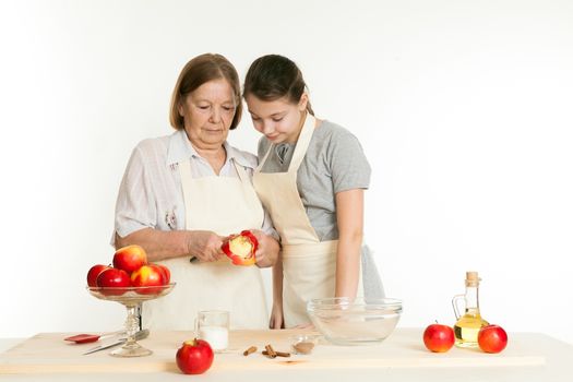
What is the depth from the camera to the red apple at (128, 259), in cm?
191.3
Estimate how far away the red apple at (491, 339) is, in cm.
192.7
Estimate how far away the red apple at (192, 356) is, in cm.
174.4
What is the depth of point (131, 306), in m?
1.89
